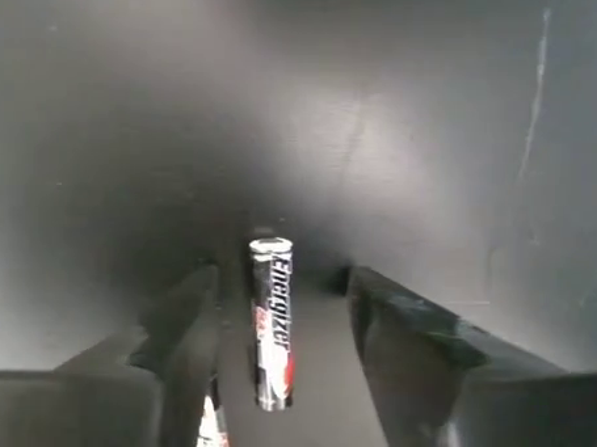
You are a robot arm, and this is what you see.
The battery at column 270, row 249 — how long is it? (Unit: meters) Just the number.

0.045

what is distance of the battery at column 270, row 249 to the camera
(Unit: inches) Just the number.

4.1

